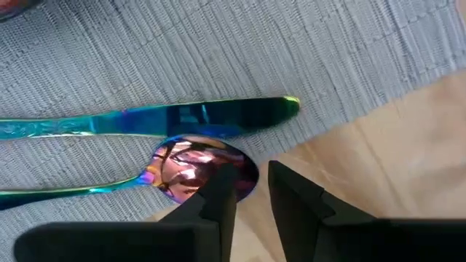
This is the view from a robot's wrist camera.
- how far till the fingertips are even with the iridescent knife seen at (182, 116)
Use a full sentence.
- The forward distance from the fingertips along the tool axis to the iridescent knife seen at (182, 116) is 0.024m.
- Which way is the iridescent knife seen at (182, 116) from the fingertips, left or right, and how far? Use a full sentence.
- The arm's lateral step to align the jaws with the iridescent knife seen at (182, 116) is 0.037m left.
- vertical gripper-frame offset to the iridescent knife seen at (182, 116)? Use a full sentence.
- To bring the jaws onto the iridescent knife seen at (182, 116) vertically in the wrist view, the gripper should travel 0.020m up.
